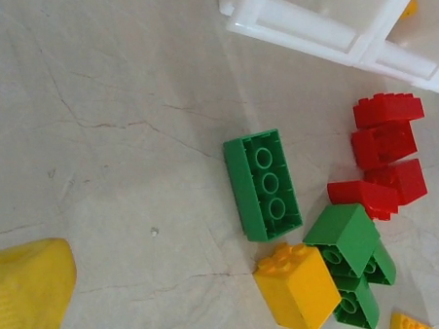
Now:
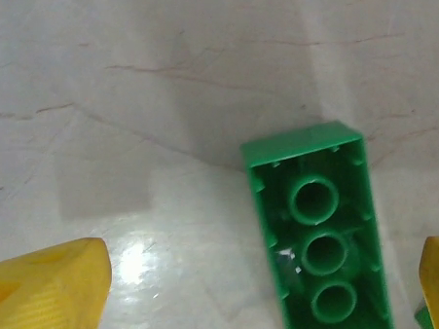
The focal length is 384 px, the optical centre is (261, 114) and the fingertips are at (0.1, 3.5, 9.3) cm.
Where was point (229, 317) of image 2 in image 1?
[220, 246]
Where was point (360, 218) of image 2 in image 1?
[281, 165]
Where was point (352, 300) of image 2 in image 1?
[283, 207]
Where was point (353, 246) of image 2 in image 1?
[280, 179]
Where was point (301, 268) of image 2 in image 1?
[262, 190]
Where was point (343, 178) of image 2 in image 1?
[271, 148]
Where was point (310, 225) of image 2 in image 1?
[263, 169]
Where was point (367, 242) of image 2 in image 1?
[285, 176]
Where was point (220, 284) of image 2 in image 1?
[214, 226]
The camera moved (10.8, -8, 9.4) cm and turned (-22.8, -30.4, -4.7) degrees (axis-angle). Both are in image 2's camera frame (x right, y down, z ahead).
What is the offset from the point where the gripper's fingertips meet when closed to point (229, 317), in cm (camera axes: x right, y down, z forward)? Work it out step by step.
Same point in image 1: (220, 246)
Lens distortion: small
Corrected for the turn = (220, 246) rotated by (22.8, 30.4, 4.7) degrees = (429, 94)
Disparity in y = 94 - 317 = -223 px
Pixels from centre = 94 - 114 = -20 px
Depth = (focal length * move down - pixels from centre * move ahead) / disparity = (384 * (-8) - (-20) * 9.4) / (-223) = (-3072 - (-188)) / (-223) = -2884 / (-223) = 12.9 cm
Right of the camera = (x - centre x) * depth / focal length = (229 - 261) * 12.9 / 384 = -1.1 cm
Down from the camera = (y - centre y) * depth / focal length = (317 - 114) * 12.9 / 384 = 6.8 cm
From the fingertips = (right, down, depth) - fingertips = (-1.1, 6.8, 12.9) - (0.1, 3.5, 9.3) = (-1.2, 3.3, 3.6) cm
Is that point where the fingertips would close? no
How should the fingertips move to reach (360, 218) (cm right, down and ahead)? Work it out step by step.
Same point in image 1: (281, 165)
Lens distortion: small
Corrected for the turn = (281, 165) rotated by (22.8, 30.4, 4.7) degrees = (523, 12)
Disparity in y = 12 - 218 = -206 px
Pixels from centre = 12 - 114 = -102 px
Depth = (focal length * move down - pixels from centre * move ahead) / disparity = (384 * (-8) - (-102) * 9.4) / (-206) = (-3072 - (-958.8)) / (-206) = -2113.2 / (-206) = 10.3 cm
Right of the camera = (x - centre x) * depth / focal length = (360 - 261) * 10.3 / 384 = 2.7 cm
Down from the camera = (y - centre y) * depth / focal length = (218 - 114) * 10.3 / 384 = 2.8 cm
From the fingertips = (right, down, depth) - fingertips = (2.7, 2.8, 10.3) - (0.1, 3.5, 9.3) = (2.6, -0.7, 1.0) cm
Is that point where the fingertips would close? maybe
